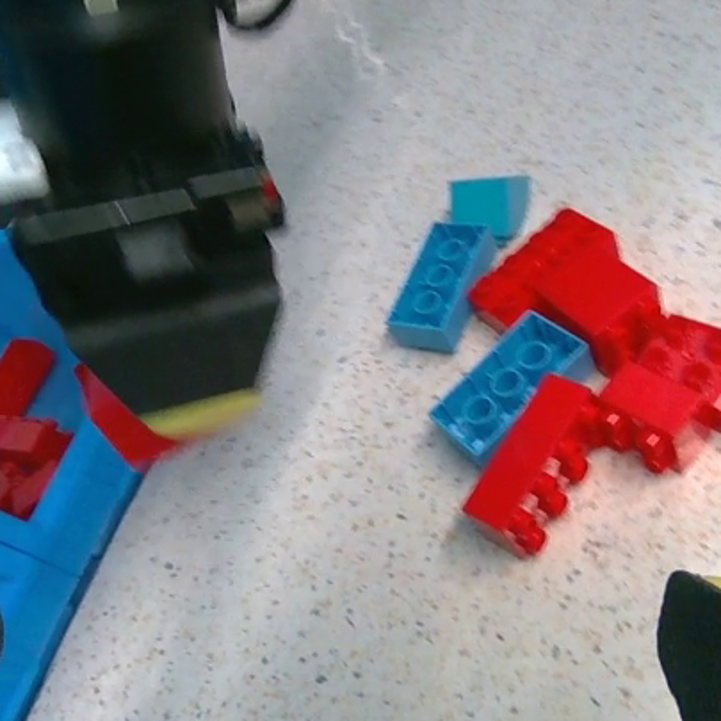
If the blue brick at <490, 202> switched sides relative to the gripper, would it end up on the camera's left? yes
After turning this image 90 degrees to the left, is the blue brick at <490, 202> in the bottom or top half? top
